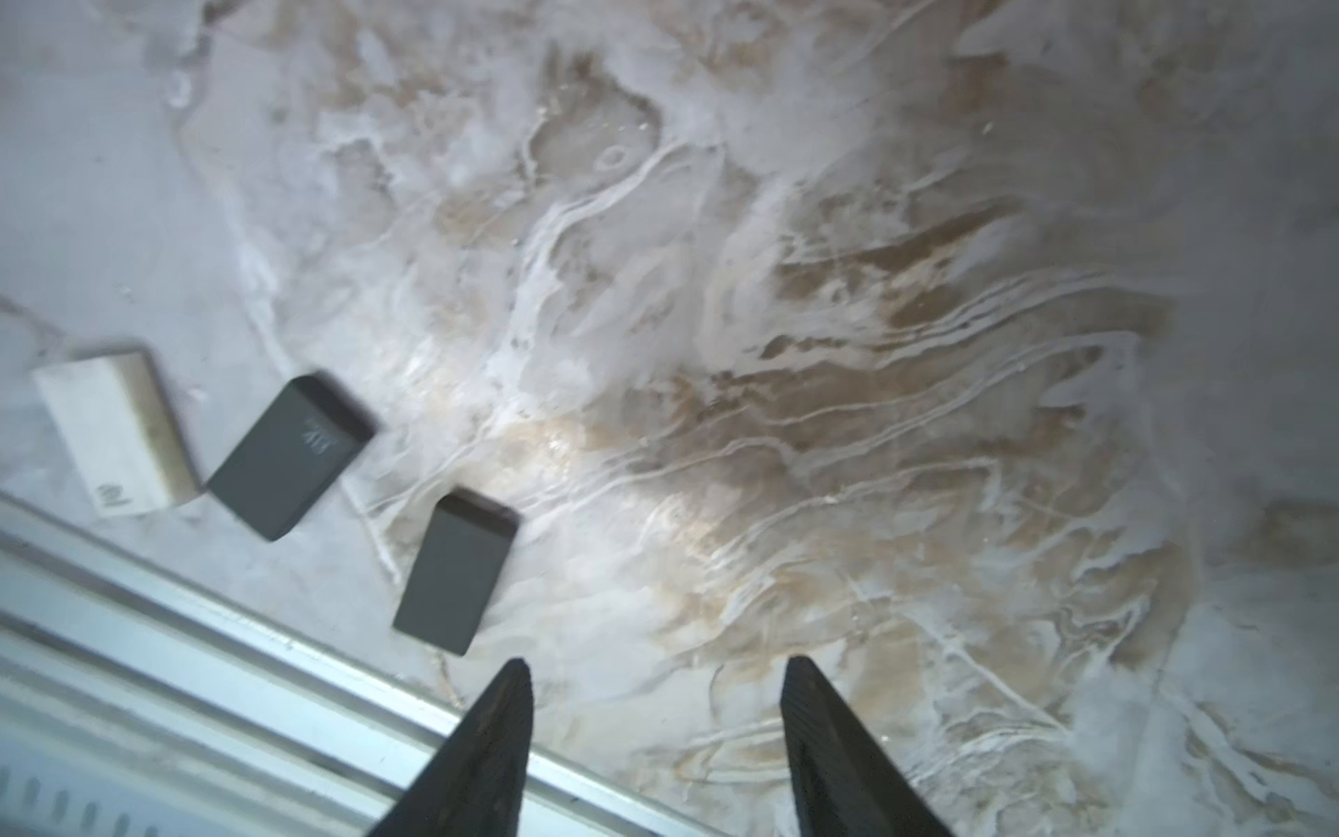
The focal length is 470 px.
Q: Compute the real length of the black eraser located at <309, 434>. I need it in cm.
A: approx. 4.6 cm
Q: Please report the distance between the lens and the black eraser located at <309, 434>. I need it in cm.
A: approx. 13.6 cm
